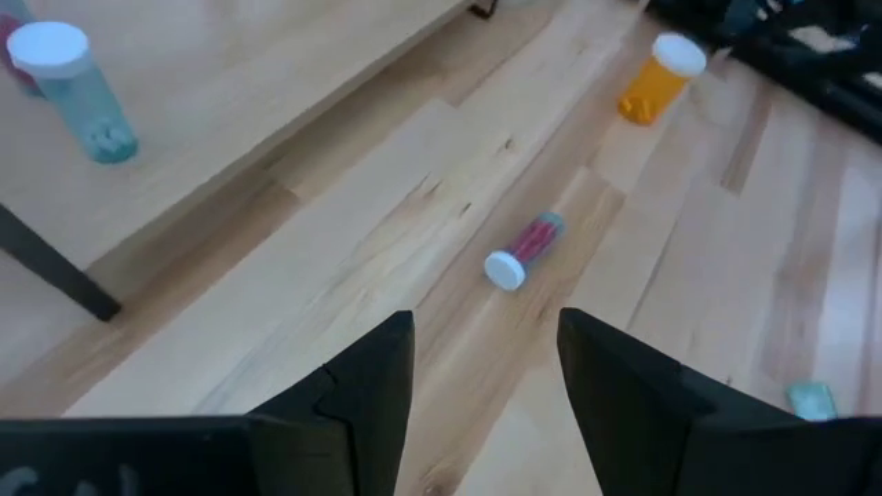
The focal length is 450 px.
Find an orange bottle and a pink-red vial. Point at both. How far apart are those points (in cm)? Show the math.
Orange bottle: pixel (678, 62), depth ≈ 36.0 cm
Pink-red vial: pixel (506, 263), depth ≈ 27.8 cm
Difference across the image ≈ 22.2 cm
Depth difference = 36.0 - 27.8 = 8.2 cm
Distance = √(difference across the image² + depth difference²) = √(22.2² + 8.2²) = 23.7 cm
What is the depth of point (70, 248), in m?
0.201
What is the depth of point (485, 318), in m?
0.283
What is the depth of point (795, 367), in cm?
32.0
